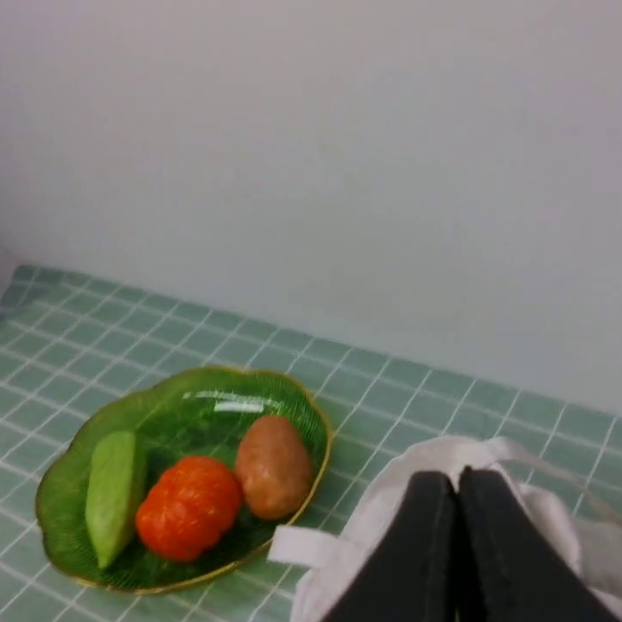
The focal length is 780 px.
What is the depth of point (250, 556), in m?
0.55
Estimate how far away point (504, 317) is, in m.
0.63
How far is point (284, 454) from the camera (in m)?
0.58
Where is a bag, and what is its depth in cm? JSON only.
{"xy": [618, 554], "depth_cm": 51.5}
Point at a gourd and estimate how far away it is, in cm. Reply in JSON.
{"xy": [188, 510], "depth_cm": 54.2}
